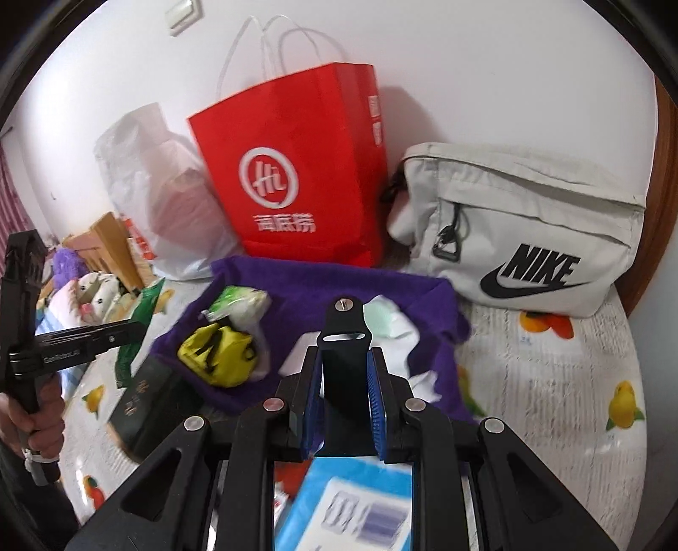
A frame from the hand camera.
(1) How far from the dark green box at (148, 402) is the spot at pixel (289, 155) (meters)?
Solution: 0.311
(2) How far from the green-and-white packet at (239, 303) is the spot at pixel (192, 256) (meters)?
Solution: 0.164
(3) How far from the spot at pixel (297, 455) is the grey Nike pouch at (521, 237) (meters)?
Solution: 0.267
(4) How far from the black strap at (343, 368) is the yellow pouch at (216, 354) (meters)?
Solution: 0.213
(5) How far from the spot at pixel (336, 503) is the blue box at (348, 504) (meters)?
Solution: 0.008
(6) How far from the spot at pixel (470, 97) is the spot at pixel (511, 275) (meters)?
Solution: 0.238
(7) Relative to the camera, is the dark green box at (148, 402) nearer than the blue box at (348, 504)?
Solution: no
